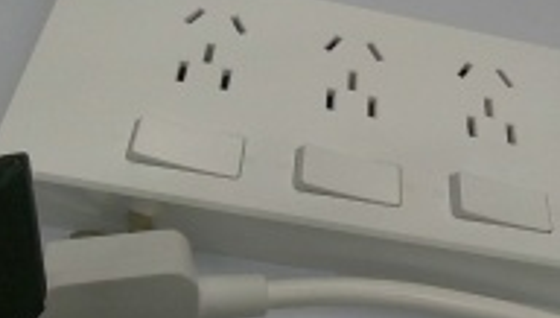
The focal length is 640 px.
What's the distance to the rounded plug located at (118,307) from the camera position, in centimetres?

approximately 13.8 cm

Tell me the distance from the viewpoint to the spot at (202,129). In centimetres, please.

approximately 17.2 cm

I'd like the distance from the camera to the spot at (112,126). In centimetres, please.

approximately 17.0 cm

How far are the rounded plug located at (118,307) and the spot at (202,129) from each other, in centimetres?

approximately 5.5 cm

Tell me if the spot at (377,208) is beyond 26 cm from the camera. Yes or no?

no

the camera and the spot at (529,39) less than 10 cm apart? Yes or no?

no

